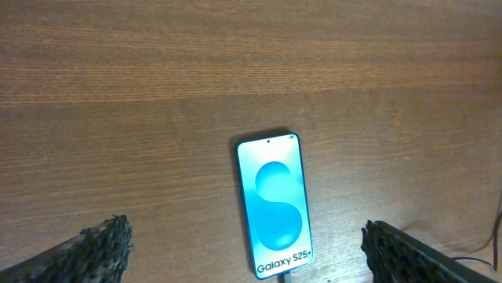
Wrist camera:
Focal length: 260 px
Operator: Is the pointing axis of your fingers within 40 mm of the phone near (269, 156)?
A: Yes
B: No
Robot: B: No
Operator: If the gripper moves 400 mm in the direction it points, is it still short of the phone, or not?
A: No
B: Yes
Robot: A: No
